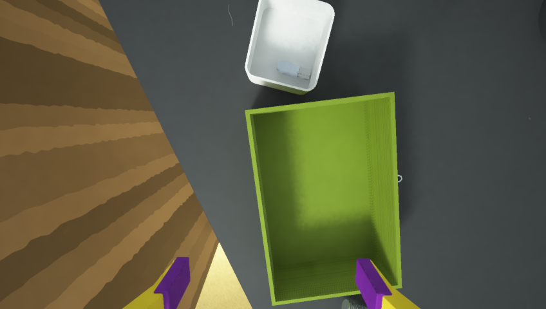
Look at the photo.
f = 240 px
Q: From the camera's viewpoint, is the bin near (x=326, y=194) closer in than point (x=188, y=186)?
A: yes
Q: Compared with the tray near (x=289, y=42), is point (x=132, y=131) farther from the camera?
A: yes
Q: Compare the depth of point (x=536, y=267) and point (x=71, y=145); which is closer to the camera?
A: point (x=536, y=267)
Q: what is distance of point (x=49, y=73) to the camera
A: 62.7 centimetres
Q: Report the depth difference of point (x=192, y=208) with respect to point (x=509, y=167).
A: 77.8 centimetres
